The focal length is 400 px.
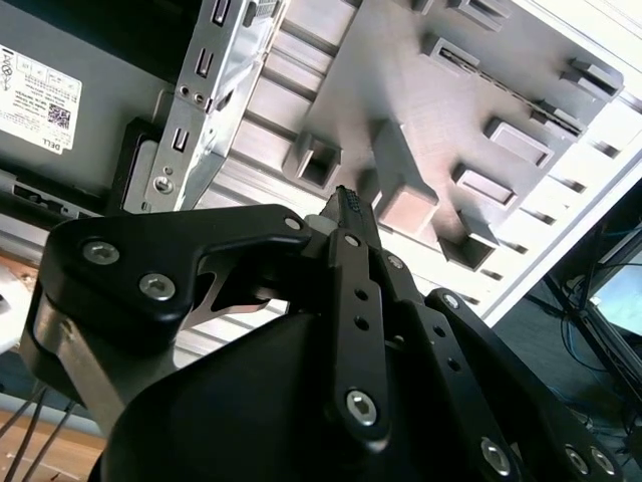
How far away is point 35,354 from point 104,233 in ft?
0.108

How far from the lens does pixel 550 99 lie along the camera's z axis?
326 millimetres

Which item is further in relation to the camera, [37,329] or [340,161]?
[340,161]

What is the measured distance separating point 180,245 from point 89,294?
0.072 ft

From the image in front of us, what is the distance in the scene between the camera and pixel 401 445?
0.231ft

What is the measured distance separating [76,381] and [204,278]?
34 millimetres

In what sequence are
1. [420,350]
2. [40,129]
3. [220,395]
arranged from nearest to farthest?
[220,395] → [420,350] → [40,129]

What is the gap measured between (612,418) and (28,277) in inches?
92.60

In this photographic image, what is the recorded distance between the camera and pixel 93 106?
19.2 cm

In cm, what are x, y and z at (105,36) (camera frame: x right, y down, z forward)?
(-10.5, -9.8, 19.3)

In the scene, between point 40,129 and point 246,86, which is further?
point 246,86

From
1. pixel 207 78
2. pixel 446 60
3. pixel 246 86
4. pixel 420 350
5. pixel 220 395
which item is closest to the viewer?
pixel 220 395

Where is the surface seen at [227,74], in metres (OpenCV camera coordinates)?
(-0.042, -0.074, 0.180)

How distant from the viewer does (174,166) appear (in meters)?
0.193

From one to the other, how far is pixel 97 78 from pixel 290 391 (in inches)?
7.18

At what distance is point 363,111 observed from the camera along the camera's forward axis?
339 mm

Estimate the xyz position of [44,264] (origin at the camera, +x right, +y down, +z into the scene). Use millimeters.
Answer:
(-53, 5, 75)

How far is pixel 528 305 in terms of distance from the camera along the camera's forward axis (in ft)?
4.736

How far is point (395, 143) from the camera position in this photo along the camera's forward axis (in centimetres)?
29.9

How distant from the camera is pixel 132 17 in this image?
249 mm

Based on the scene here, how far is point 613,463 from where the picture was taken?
8.1 cm

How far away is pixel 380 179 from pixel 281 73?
131 millimetres

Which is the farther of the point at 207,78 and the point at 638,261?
the point at 638,261
